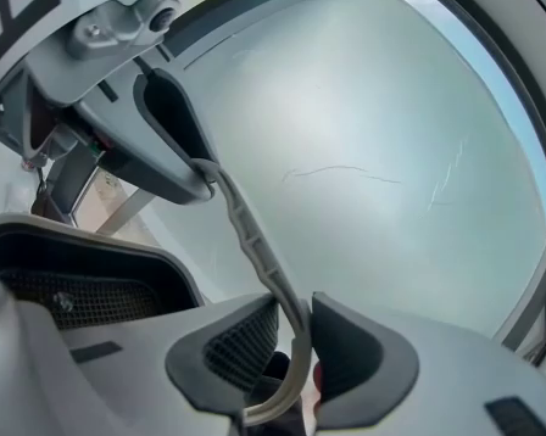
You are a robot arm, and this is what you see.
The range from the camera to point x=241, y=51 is 0.427 metres.
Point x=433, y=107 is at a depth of 0.376 metres.
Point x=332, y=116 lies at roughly 0.413 metres from the camera.
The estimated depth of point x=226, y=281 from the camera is 0.468 metres.
